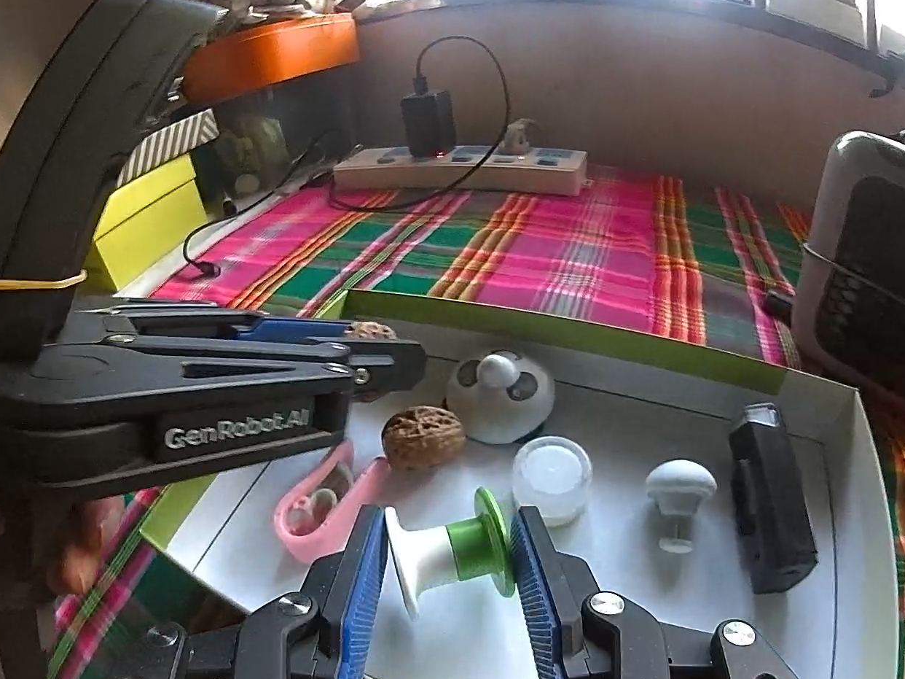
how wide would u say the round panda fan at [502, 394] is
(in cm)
4.3 cm

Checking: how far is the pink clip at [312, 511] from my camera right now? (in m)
0.147 m

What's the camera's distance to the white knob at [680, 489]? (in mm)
130 mm

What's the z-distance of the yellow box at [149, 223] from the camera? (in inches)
14.4 in

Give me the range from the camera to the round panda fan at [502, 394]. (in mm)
170 mm

